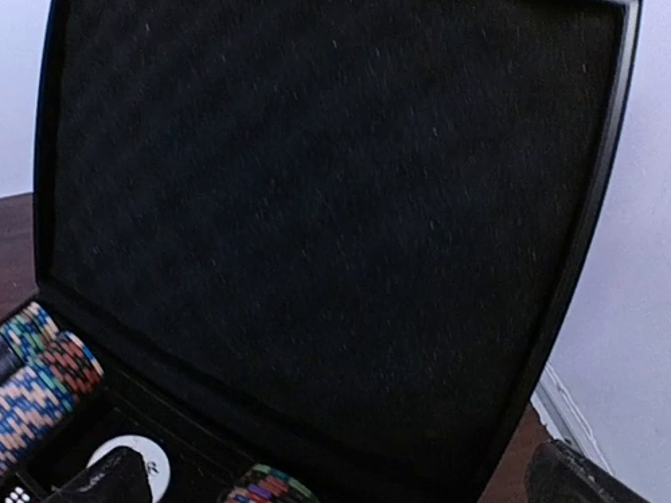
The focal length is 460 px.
Prompt: Measure how much further back pixel column 670, row 289 is relative to pixel column 413, row 186. In mm, please. Answer in JSON.
Response: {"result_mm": 51}

Prompt: Measured from the camera, is pixel column 443, row 269 farther than pixel column 607, row 110? Answer in JSON.
Response: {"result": true}

Prompt: How much distance separates the camera from pixel column 303, row 428? In mm, please. Answer in JSON.
Response: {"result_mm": 192}

Prompt: Find out if pixel column 77, row 451 is farther than 500mm from the camera
Answer in JSON.
Response: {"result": false}

Prompt: In this picture, how far from the camera is pixel column 170, row 409? In mm, please. Answer in JSON.
Response: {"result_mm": 207}

Prompt: Please determine how far apart pixel column 607, row 110 and pixel column 413, row 186 are. In mm, please. Answer in JSON.
Response: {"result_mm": 68}

Prompt: Straight-line distance, pixel column 170, row 409 to pixel column 303, row 428? In mm, please. Answer in JSON.
Response: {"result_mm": 69}

